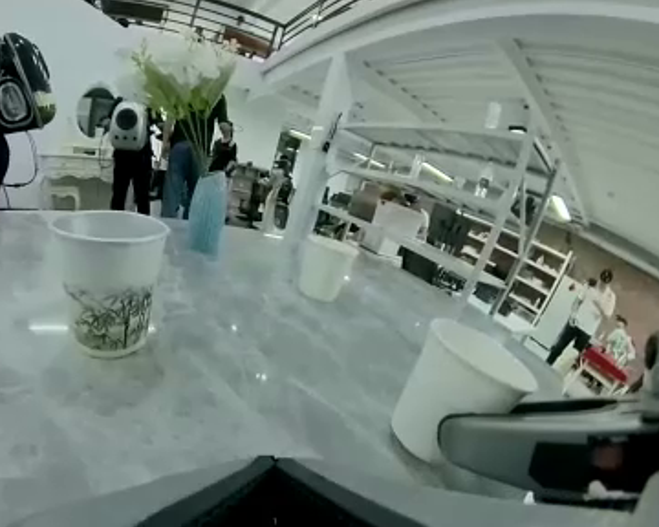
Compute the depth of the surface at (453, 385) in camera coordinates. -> 14 centimetres.
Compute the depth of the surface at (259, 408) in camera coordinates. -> 16 centimetres.
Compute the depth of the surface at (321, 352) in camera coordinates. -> 25 centimetres.
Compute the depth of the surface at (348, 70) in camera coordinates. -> 286 centimetres.
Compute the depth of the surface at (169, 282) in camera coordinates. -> 28 centimetres.
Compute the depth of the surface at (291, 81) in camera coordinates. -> 392 centimetres.
